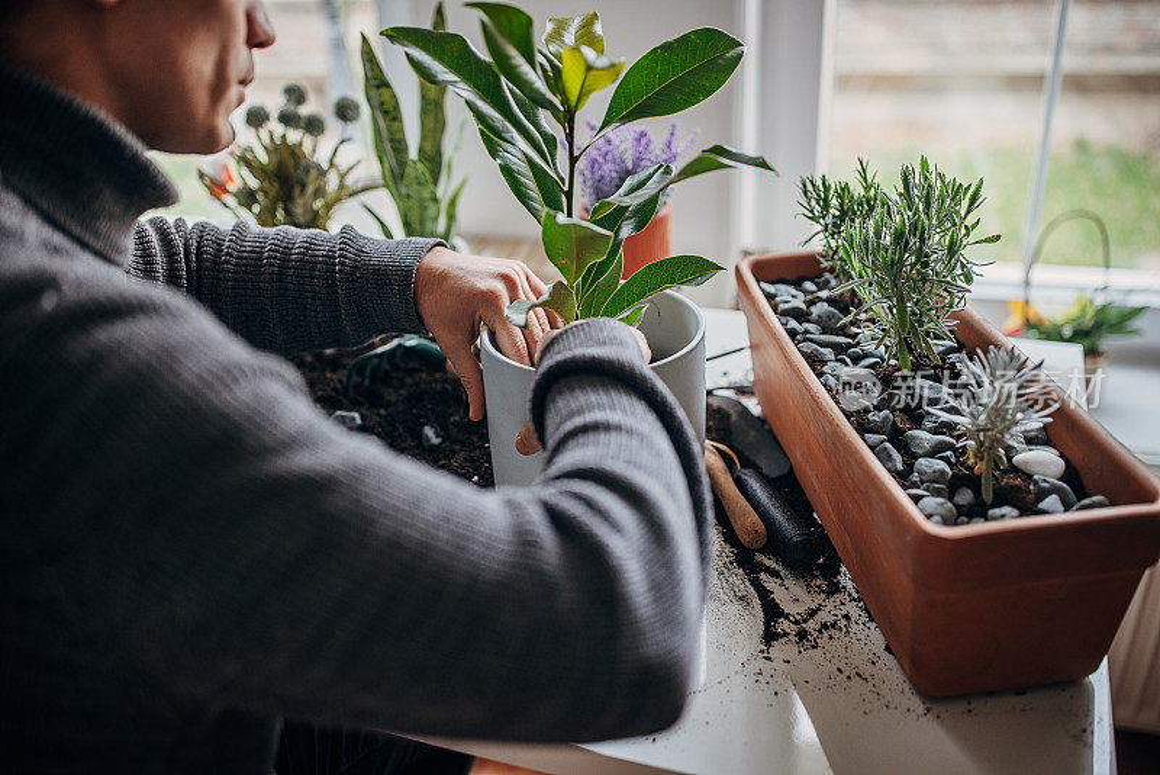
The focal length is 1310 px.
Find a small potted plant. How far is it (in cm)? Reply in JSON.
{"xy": [287, 167], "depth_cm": 139.3}
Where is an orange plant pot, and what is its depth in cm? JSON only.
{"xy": [650, 243], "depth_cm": 132.8}
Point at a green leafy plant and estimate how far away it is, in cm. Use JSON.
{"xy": [901, 253], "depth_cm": 102.8}
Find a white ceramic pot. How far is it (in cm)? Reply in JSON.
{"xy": [669, 366], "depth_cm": 100.9}
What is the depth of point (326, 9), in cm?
176.3
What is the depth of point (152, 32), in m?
0.86
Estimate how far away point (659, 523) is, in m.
0.82
